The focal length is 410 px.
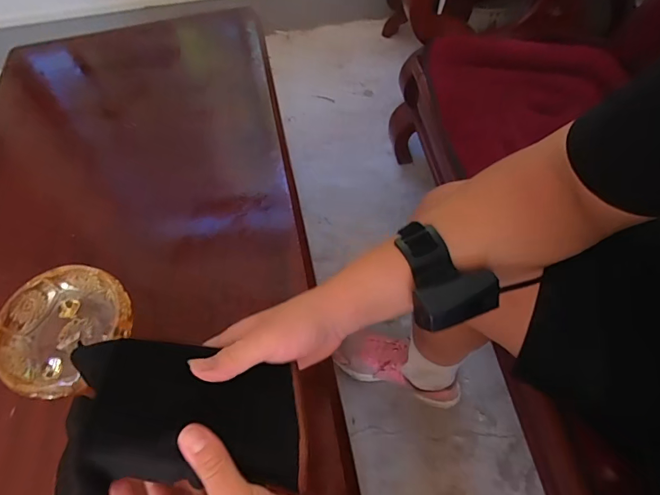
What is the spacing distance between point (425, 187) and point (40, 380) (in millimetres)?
1048

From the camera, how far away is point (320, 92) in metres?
1.416

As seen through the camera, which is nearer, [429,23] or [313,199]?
[429,23]

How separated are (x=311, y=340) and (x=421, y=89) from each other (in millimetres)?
763

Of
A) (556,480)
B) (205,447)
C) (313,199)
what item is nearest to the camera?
(205,447)

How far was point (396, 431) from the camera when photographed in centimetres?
85.5

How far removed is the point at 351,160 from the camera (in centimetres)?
127.2

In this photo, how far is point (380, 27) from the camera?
1577 mm

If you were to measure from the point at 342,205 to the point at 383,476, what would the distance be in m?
0.671

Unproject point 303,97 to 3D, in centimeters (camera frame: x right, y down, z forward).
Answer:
(-9.5, -51.9, 140.8)

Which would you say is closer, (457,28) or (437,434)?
(437,434)

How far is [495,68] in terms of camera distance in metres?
0.876

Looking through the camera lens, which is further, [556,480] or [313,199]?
[313,199]

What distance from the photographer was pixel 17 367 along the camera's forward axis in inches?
16.88

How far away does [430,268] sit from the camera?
36.3 centimetres

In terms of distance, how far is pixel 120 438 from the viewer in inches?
10.70

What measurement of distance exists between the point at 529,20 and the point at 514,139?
359 mm

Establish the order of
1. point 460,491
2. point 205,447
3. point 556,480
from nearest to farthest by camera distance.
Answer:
point 205,447 → point 556,480 → point 460,491

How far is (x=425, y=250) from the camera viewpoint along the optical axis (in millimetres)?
361

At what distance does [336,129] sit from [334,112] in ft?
0.234

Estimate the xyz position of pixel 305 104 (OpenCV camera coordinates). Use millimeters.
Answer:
(-89, -492, 1400)

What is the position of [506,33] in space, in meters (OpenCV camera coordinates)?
(0.388, -0.476, 0.941)

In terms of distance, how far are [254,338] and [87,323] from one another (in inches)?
10.86
